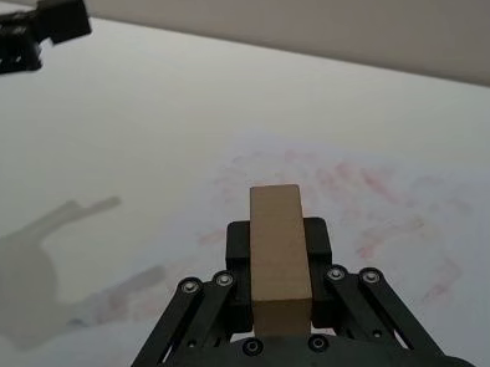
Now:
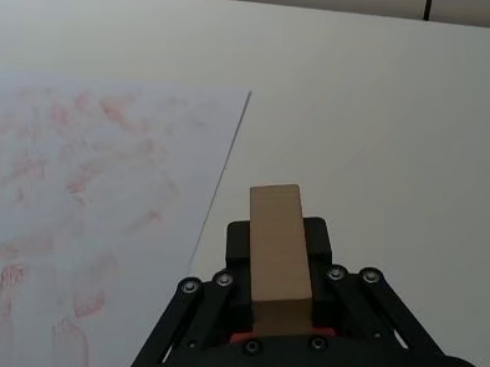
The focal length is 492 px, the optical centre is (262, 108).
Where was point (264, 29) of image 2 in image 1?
out of view
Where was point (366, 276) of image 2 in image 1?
on the gripper
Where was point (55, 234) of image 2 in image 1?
hidden
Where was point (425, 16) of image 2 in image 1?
out of view
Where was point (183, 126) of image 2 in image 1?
[446, 205]
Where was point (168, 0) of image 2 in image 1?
[398, 76]
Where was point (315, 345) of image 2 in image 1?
on the gripper
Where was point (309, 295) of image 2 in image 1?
on the gripper
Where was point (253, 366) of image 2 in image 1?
on the gripper
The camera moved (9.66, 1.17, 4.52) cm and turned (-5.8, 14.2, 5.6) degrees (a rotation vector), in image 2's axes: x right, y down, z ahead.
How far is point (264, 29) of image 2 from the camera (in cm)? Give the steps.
Same point in image 1: out of view, so can't triangulate
Estimated depth ≈ 42.5 cm
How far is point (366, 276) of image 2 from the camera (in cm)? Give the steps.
Same point in image 1: it moves with the camera, so can't triangulate
Estimated depth ≈ 14.2 cm
